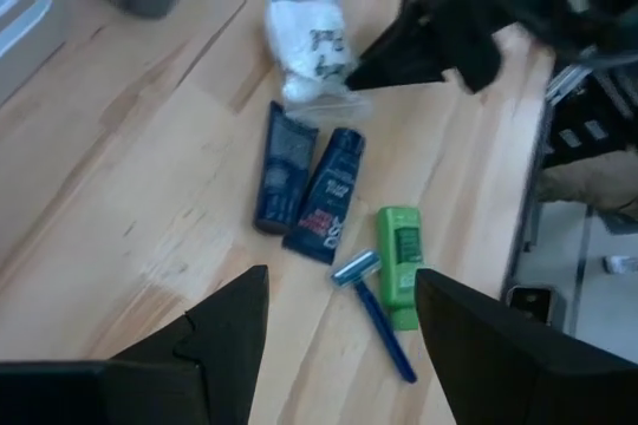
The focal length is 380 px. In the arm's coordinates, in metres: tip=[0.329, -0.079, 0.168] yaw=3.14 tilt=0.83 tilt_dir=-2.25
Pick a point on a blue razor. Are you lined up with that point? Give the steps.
Blue razor: pixel (376, 319)
Going straight down, the gripper lands at: (181, 303)
Offset right in the picture ≈ 0.148 m
Offset up in the picture ≈ -0.010 m
Picture right, in the arm's axes = (cos(yaw), sin(yaw)) = (cos(3.14), sin(3.14)) = (-1.000, 0.002)
Picture up, in the arm's axes = (-sin(yaw), cos(yaw)) = (-0.002, -1.000)
Move = offset right × picture right + offset up × picture up = 0.148 × (-1.000, 0.002) + (-0.010) × (-0.002, -1.000) = (-0.148, 0.010) m
Target = tip + move = (0.329, -0.079) + (-0.148, 0.010) = (0.181, -0.069) m
Length of the move = √((-0.148)² + 0.010²) = 0.148 m
Lined up (within 0.02 m)? 0.148 ≥ 0.02, so no
